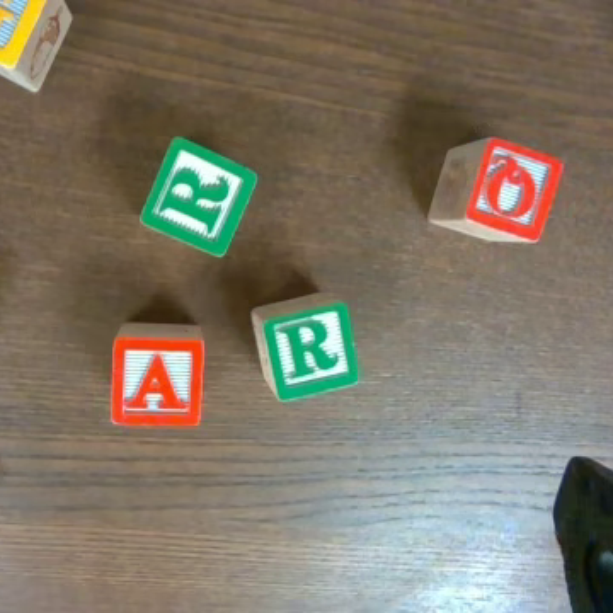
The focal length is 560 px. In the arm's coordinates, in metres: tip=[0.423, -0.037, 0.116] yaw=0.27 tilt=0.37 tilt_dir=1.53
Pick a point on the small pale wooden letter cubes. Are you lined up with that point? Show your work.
Small pale wooden letter cubes: pixel (303, 348)
Going straight down, the gripper lands at: (210, 359)
Offset right in the image ≈ 0.031 m
Offset up in the image ≈ 0.009 m
Image right, in the arm's axes = (cos(yaw), sin(yaw)) = (cos(0.27), sin(0.27)) = (0.964, 0.267)
Image up, in the arm's axes = (-sin(yaw), cos(yaw)) = (-0.267, 0.964)
Move = offset right × image right + offset up × image up = 0.031 × (0.964, 0.267) + 0.009 × (-0.267, 0.964) = (0.027, 0.017) m
Target = tip + move = (0.423, -0.037) + (0.027, 0.017) = (0.450, -0.020) m
Length of the move = √(0.027² + 0.017²) = 0.032 m
Lined up (within 0.02 m)? 0.032 ≥ 0.02, so no
